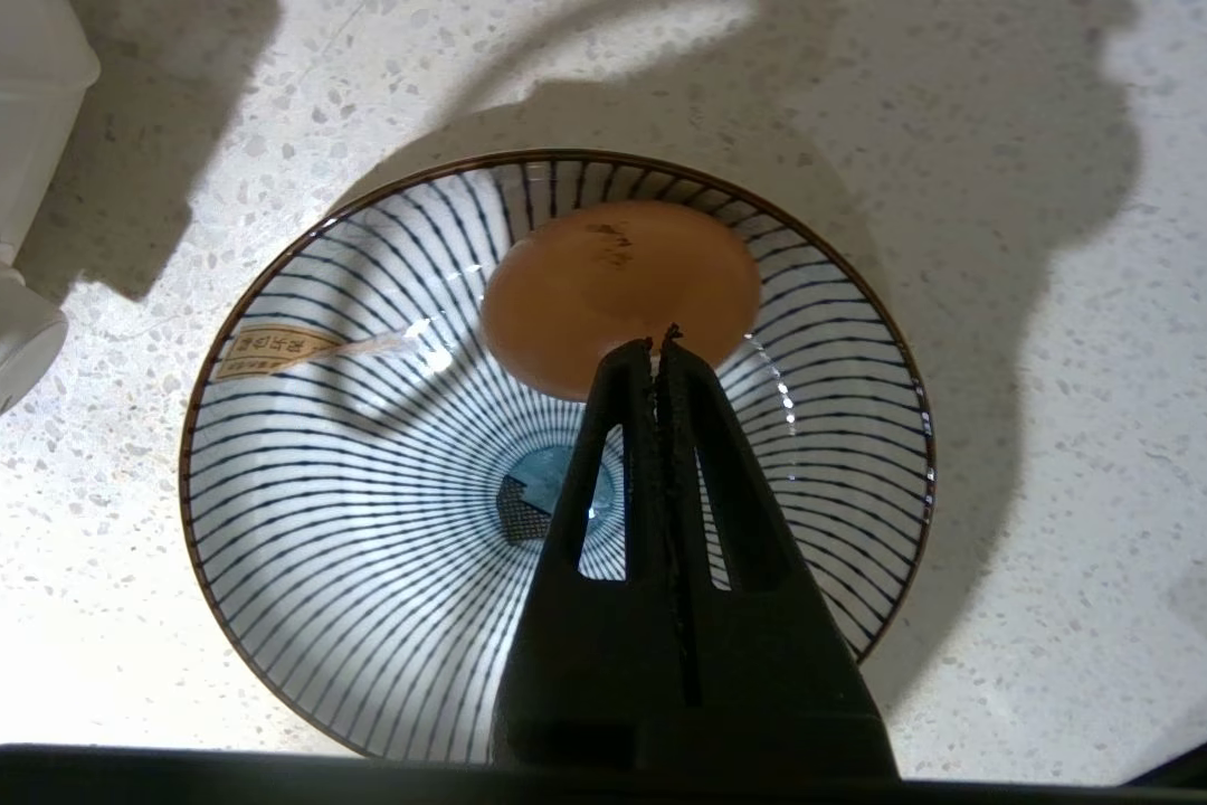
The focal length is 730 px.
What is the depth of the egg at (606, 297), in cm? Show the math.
Actual size ≈ 5.6 cm
Opposite edges: (482, 328), (755, 260)
Size in pixels = √((755 - 482)² + (328 - 260)²) = 281 px
Depth = focal length × actual size / size in pixels = 730 × 5.6 / 281 = 14.5 cm
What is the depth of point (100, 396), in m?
0.19
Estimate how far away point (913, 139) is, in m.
0.17
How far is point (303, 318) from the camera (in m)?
0.17
